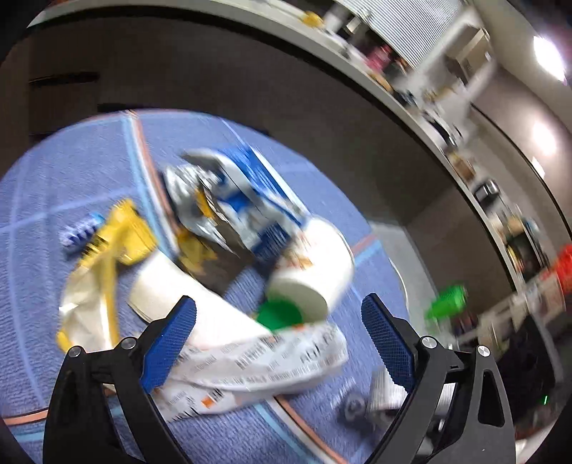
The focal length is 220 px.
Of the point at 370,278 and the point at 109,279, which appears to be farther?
the point at 370,278

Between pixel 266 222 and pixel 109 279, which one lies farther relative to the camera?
pixel 266 222

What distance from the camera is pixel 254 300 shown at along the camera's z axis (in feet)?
0.568

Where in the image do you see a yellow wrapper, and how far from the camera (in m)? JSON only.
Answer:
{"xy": [107, 257], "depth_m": 0.099}

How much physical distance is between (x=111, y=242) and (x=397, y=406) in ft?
0.739

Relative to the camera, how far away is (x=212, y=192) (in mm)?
152

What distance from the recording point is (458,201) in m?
1.420

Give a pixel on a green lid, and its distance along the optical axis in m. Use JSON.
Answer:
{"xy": [279, 314], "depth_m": 0.160}

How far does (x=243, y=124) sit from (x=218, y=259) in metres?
0.717

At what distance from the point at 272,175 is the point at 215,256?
0.088 metres

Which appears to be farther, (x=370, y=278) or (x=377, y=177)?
(x=377, y=177)

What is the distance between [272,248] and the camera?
0.169m

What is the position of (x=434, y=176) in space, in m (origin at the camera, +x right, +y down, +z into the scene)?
(1.130, -0.471, 1.285)

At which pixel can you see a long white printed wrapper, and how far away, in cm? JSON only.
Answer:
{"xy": [257, 361], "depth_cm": 10.4}

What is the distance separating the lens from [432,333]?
42.88 inches

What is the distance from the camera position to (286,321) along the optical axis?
158 millimetres

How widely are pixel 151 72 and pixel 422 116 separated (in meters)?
1.688

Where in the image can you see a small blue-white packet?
(80, 230)

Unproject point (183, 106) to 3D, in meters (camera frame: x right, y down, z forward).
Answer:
(-0.318, -0.434, 0.569)

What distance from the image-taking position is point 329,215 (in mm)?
298

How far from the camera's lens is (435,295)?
1.580m
